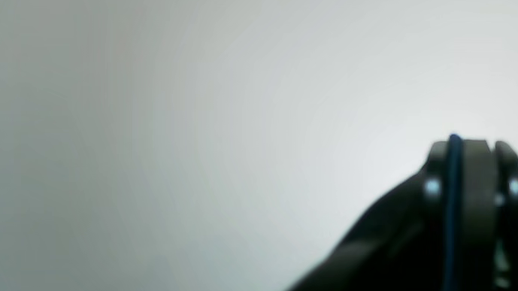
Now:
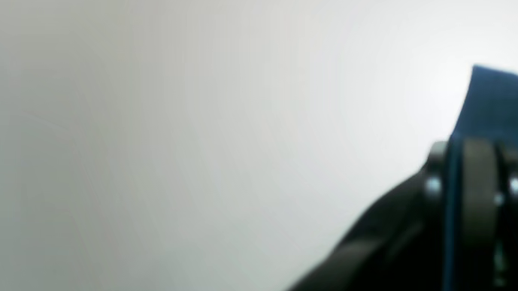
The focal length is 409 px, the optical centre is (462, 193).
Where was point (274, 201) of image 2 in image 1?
out of view
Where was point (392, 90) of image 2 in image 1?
out of view
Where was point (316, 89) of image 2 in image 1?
out of view
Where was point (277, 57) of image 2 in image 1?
out of view
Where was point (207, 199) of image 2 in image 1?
out of view
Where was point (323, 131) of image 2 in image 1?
out of view
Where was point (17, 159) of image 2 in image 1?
out of view
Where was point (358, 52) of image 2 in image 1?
out of view
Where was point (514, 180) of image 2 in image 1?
on the gripper
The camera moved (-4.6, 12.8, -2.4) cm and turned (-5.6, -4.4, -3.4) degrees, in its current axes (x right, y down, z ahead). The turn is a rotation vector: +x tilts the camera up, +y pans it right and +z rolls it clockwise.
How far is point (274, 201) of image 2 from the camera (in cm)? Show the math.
Same point in image 1: out of view, so can't triangulate
Depth ≈ 14.5 cm
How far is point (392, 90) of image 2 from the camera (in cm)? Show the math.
Same point in image 1: out of view, so can't triangulate
Depth ≈ 15.4 cm
